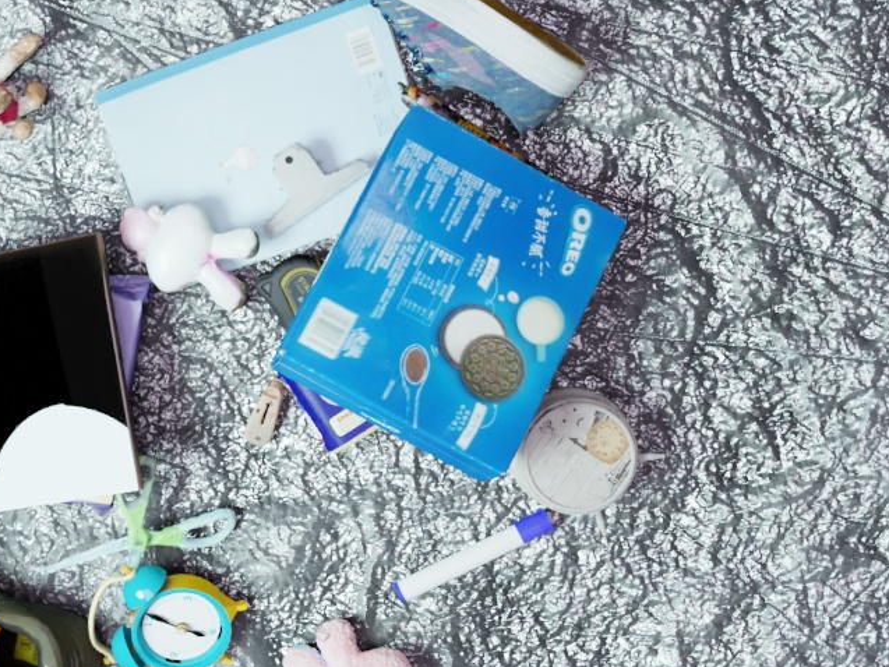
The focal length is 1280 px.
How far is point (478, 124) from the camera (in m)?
1.031
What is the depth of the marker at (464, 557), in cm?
108.3
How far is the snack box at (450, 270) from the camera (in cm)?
100.0
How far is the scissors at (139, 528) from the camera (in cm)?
108.5
